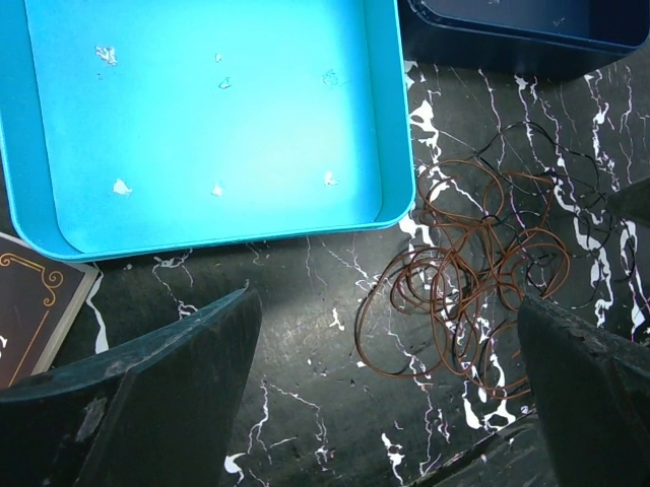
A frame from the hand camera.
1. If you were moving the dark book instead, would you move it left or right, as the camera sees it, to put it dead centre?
right
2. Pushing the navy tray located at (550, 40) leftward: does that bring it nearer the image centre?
yes
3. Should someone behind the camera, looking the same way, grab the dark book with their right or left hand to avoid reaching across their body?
left
